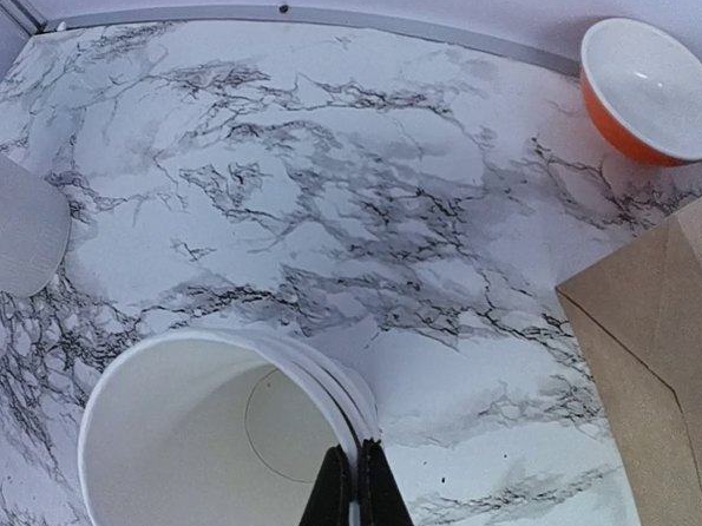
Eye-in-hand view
Q1. Need the farther of point <142, 130> and point <392, 458> from the camera.
A1. Point <142, 130>.

Q2. Is point <33, 34> more than 17 cm from where the picture was taken? Reply YES or NO.
A2. YES.

Q3. Looking at this photo, would you say point <530, 505> is nearer to the camera than point <97, 119>? Reply YES or NO.
A3. YES.

Q4. Roughly how far is point <392, 458> from point <386, 191> in the actual scene?
A4. 16.4 cm.

Q5. Less than 10 cm between the lens and point <386, 191>? Reply YES or NO.
A5. NO.

